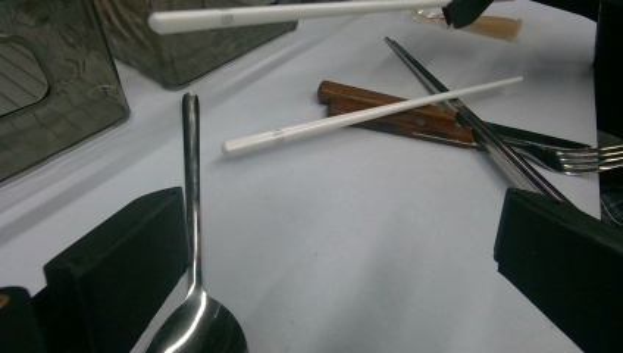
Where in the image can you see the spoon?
(193,221)

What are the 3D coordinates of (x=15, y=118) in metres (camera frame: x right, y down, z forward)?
(-0.132, -0.026, 0.141)

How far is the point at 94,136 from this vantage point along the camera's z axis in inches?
7.03

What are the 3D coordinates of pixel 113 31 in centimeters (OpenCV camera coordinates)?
(-13.0, -9.5, 20.8)

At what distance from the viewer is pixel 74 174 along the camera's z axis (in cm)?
16.2

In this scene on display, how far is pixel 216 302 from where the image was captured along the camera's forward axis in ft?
0.421

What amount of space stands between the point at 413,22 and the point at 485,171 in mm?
221

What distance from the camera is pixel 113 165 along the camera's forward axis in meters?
0.168

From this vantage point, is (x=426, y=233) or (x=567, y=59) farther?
(x=567, y=59)

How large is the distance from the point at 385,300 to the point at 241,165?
102mm

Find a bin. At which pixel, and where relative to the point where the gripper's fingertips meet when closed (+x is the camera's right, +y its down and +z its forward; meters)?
[50,94], offset (-0.132, -0.046, 0.035)

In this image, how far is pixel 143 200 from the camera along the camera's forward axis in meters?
0.073

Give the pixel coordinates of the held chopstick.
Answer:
(294, 13)

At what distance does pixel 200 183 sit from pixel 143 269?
0.107 m

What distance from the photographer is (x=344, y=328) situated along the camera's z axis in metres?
0.129

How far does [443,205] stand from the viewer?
0.179 m

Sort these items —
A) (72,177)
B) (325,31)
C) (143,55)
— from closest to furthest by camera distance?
(72,177) < (143,55) < (325,31)

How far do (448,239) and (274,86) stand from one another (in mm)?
157

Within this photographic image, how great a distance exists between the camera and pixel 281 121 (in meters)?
0.210

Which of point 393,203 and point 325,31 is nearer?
point 393,203
